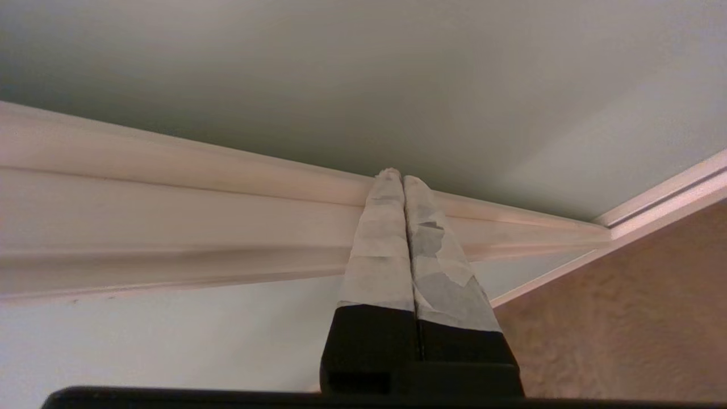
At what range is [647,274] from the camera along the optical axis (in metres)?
0.61

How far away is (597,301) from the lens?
2.129 ft

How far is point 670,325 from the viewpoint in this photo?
0.59 meters

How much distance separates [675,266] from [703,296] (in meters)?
0.06

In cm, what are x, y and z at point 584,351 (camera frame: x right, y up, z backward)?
(39.5, -26.3, -65.4)

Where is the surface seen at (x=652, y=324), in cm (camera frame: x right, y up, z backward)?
(47.6, -19.6, -60.1)

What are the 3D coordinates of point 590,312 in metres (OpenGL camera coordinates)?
(0.406, -0.191, -0.654)

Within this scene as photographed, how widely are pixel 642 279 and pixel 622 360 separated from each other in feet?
0.47

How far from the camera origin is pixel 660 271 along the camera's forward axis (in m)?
0.60

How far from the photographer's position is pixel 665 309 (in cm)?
59.2

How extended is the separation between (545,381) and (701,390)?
223 millimetres

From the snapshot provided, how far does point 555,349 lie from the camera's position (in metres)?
0.68

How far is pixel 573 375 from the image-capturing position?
0.66 m

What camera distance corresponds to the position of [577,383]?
0.66 metres

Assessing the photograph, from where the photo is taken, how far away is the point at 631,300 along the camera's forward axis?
0.62m
